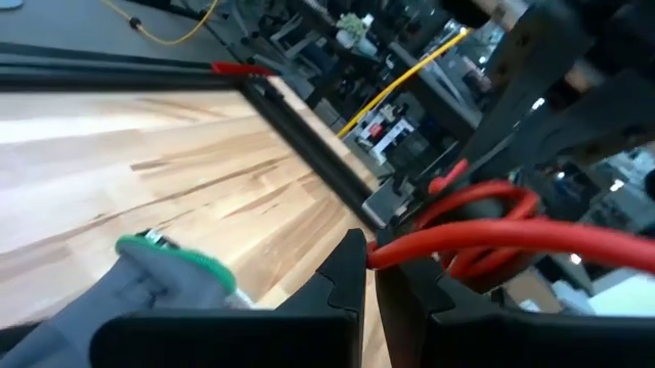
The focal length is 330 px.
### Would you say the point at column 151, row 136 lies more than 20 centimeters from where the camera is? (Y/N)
Y

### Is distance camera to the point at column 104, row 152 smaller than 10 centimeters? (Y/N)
N

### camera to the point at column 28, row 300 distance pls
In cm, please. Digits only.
19.6

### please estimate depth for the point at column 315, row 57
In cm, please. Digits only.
276.4

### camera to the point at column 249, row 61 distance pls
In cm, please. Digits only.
284.2

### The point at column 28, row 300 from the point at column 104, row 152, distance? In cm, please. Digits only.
14.6

